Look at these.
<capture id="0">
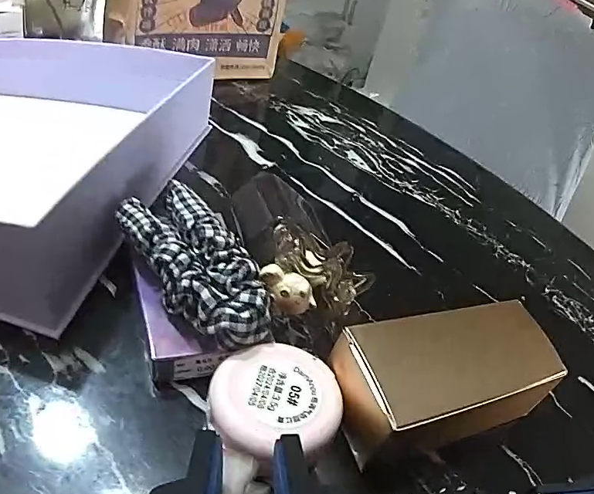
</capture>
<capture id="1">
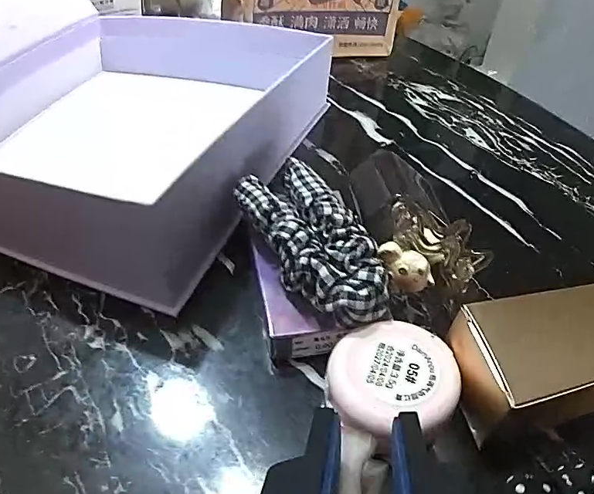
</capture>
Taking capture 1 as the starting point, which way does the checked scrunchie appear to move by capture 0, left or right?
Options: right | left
left
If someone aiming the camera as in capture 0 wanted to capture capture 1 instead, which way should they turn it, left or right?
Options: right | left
left
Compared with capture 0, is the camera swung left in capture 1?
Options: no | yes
yes
